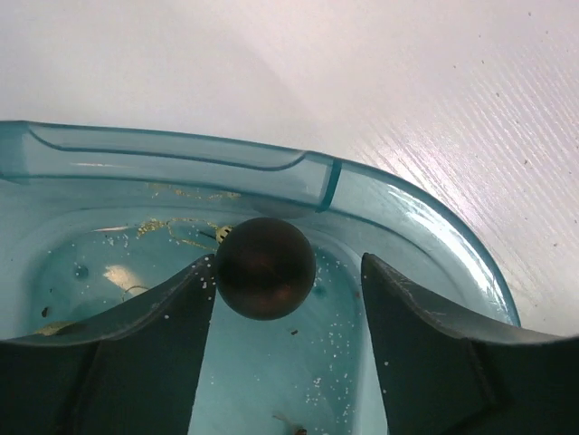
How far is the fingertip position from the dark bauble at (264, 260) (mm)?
10 mm
